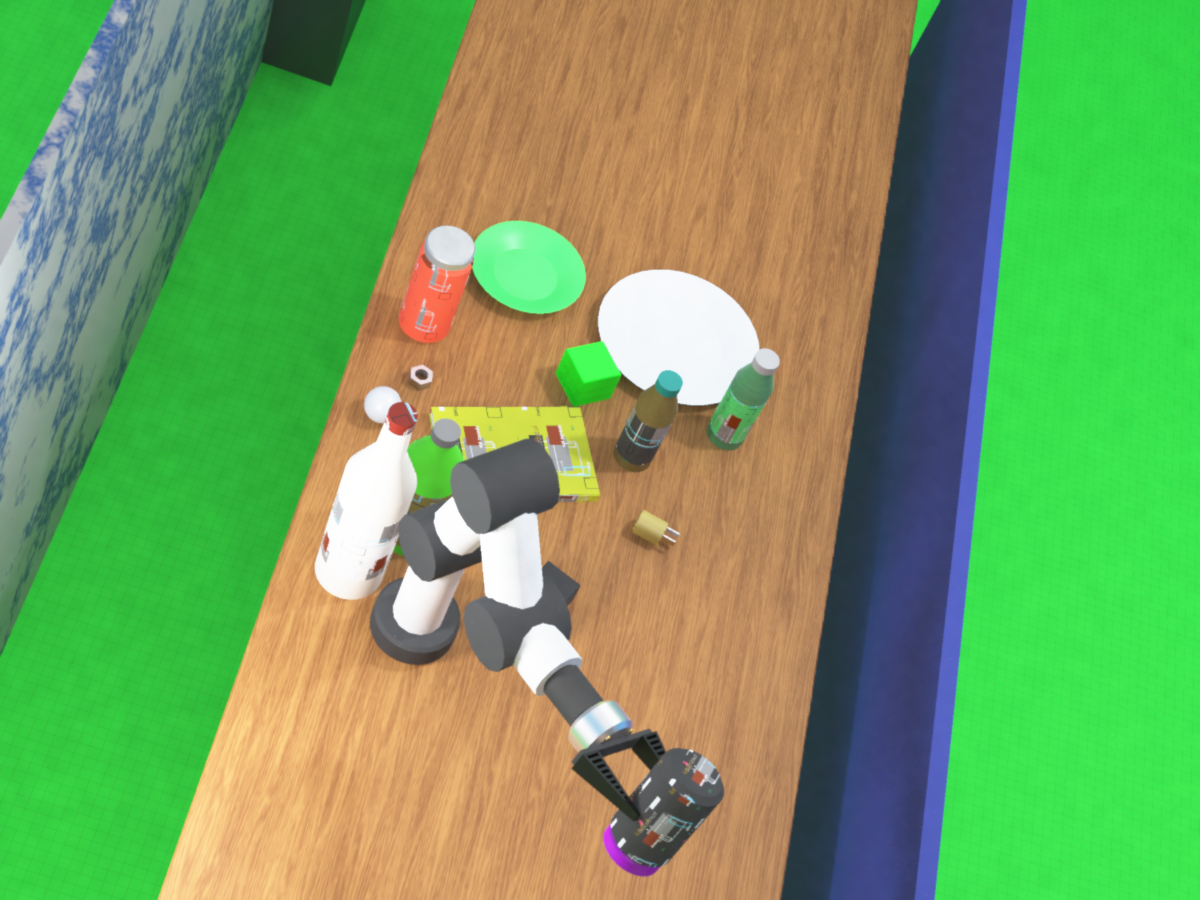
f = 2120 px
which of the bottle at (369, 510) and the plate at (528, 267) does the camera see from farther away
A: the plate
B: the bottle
A: the plate
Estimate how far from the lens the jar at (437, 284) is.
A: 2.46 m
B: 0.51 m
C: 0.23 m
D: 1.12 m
A: 2.46 m
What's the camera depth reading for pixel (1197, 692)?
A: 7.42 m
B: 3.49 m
B: 3.49 m
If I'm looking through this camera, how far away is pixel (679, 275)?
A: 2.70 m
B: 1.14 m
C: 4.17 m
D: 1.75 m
A: 2.70 m
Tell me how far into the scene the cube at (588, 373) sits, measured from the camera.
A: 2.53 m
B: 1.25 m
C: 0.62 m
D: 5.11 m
A: 2.53 m
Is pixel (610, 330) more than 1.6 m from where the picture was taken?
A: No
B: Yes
B: Yes
